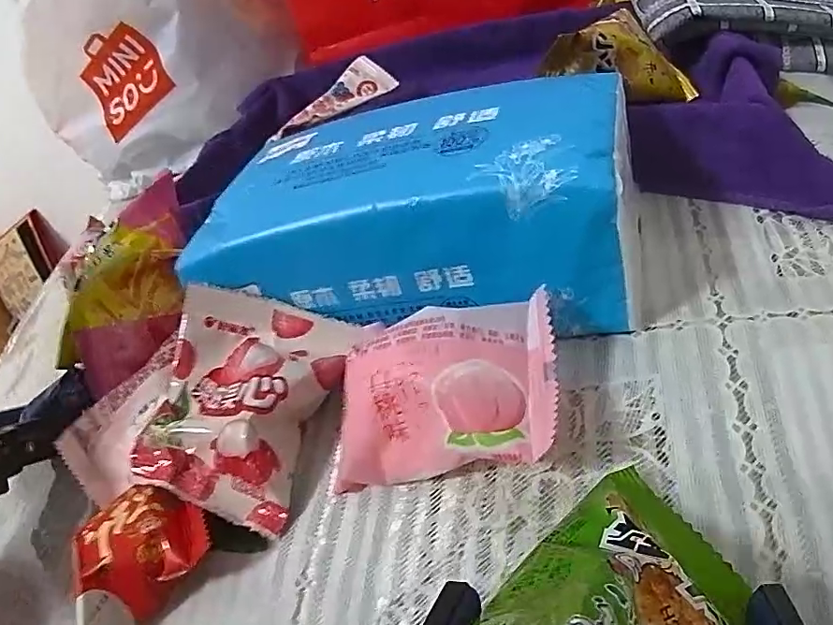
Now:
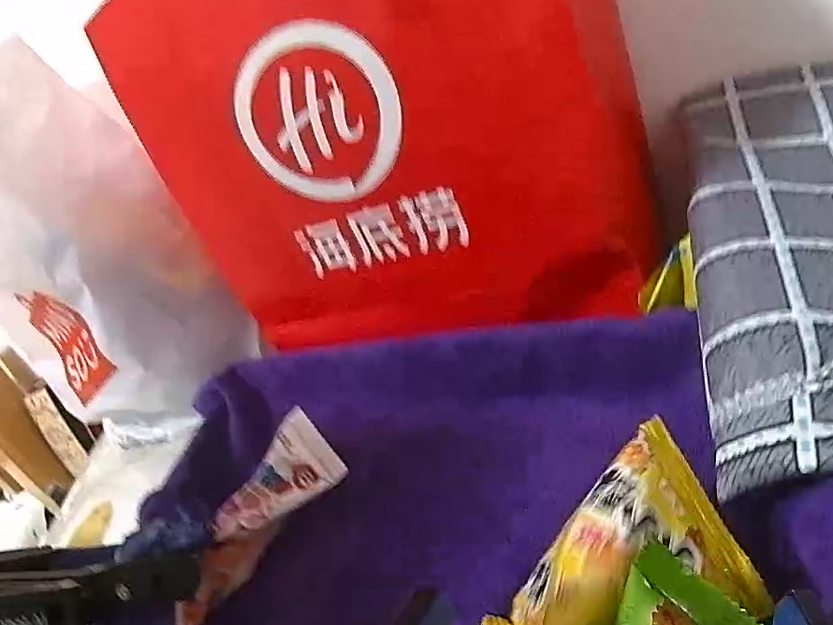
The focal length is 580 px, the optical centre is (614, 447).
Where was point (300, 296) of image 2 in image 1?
[353, 16]
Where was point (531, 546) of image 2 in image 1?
hidden
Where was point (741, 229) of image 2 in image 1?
out of view
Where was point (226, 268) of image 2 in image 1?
[295, 2]
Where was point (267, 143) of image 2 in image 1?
out of view
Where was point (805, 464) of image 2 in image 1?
[695, 12]
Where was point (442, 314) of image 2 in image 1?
[459, 19]
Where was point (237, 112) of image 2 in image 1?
out of view
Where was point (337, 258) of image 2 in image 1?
out of view
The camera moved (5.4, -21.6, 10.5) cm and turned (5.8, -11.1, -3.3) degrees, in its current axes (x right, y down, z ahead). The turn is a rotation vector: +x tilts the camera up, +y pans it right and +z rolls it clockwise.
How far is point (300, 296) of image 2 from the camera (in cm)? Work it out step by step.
In image 1: (353, 16)
Lens distortion: too large to triangulate
Depth by eye ≈ 26.6 cm
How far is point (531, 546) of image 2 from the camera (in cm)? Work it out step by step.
In image 1: hidden, so can't triangulate
Depth by eye ≈ 21.1 cm
